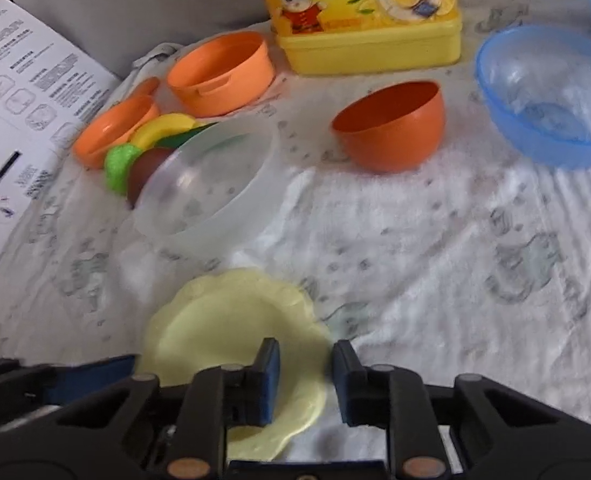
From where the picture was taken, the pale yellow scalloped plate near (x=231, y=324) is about 0.174 meters away.
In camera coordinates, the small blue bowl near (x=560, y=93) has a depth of 0.218 meters.
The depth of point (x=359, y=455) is 0.142 meters.
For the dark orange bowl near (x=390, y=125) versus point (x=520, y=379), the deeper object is the dark orange bowl near (x=390, y=125).
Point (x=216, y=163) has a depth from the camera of 0.262 meters.
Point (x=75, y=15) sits 0.474 meters from the camera.
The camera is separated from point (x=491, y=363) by 0.148 meters.
